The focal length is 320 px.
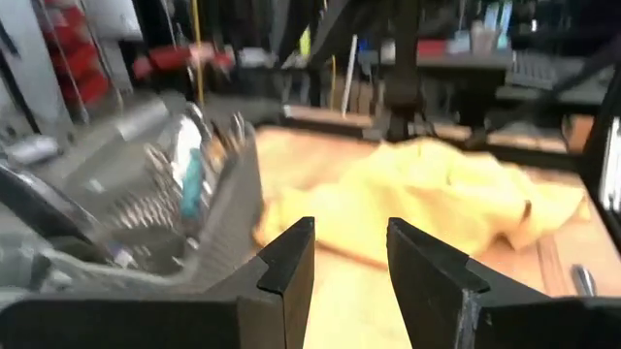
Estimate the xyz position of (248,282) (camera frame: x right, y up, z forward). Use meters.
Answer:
(-0.013, -0.021, 0.062)

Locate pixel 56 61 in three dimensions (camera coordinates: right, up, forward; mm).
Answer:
(-2728, 1236, 3301)

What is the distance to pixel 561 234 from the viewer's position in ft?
1.475

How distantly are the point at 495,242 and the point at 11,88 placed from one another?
13.856ft

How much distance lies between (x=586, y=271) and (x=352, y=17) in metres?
0.421

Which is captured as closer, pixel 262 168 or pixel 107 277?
pixel 107 277

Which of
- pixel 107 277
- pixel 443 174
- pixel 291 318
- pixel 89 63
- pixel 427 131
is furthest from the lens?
pixel 89 63

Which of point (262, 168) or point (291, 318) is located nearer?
point (291, 318)

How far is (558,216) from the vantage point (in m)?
0.462

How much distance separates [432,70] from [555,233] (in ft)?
2.098

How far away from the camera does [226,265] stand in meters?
0.315

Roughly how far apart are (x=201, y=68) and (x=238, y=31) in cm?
90.2

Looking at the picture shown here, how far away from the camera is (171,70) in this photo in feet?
8.709

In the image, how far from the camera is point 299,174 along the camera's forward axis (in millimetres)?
633

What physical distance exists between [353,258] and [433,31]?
94.2 cm

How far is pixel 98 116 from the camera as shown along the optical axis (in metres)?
3.736

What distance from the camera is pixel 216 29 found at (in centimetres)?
319.4

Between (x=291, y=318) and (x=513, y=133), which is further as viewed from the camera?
(x=513, y=133)

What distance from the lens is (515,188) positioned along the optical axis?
0.505 metres

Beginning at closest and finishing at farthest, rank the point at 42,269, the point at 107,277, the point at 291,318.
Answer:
the point at 291,318
the point at 107,277
the point at 42,269

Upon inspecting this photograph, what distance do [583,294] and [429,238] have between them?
408 mm

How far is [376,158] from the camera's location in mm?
651

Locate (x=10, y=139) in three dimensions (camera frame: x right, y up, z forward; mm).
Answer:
(-3062, 391, 3141)
